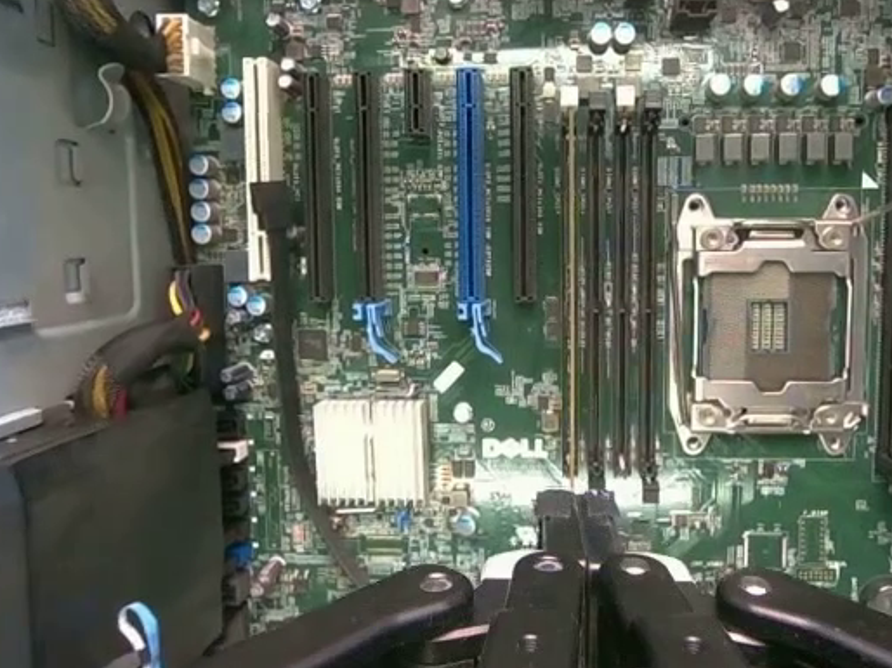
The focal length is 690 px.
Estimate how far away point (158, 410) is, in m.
0.23
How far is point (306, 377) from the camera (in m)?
0.28
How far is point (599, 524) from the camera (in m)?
0.14
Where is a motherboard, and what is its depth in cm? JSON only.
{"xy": [592, 174], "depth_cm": 26.6}
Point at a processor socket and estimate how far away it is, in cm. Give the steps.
Pixel: (769, 292)
Edge pixels: (768, 219), (768, 432)
Size in the image = 432 - 219 = 213 px
Actual size: about 8.3 cm
Distance = focal length * actual size / size in the image = 690 * 8.3 / 213 = 26.9 cm
